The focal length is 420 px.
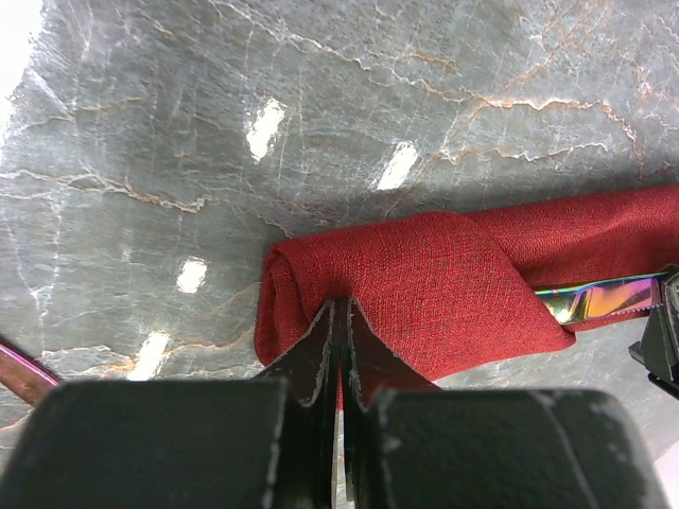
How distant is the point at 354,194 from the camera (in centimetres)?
14.9

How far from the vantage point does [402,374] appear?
0.275 ft

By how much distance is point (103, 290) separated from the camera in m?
0.129

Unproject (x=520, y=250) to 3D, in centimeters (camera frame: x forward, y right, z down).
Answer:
(17.6, 7.4, -0.2)

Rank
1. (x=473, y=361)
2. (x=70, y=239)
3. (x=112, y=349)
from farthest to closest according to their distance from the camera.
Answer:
(x=473, y=361) → (x=112, y=349) → (x=70, y=239)

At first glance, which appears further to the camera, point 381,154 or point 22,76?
point 381,154

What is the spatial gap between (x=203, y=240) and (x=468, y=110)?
103 millimetres

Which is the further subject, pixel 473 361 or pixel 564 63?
pixel 473 361

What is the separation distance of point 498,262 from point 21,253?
16.1 centimetres

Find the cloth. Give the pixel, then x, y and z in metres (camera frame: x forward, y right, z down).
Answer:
(424, 276), at (0.158, 0.030, 0.008)

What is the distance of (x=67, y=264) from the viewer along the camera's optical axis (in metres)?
0.120

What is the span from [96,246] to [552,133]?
0.175 m

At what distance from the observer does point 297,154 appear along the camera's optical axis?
0.432ft

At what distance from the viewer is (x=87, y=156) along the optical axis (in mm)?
108

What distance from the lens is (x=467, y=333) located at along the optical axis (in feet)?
0.585

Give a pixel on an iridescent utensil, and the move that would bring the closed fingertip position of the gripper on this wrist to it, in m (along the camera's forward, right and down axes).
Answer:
(598, 301), offset (0.059, 0.130, 0.004)

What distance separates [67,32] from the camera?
0.304 ft

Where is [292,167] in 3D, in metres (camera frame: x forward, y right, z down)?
(0.133, -0.017, -0.029)

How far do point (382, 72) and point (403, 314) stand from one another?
0.087 meters
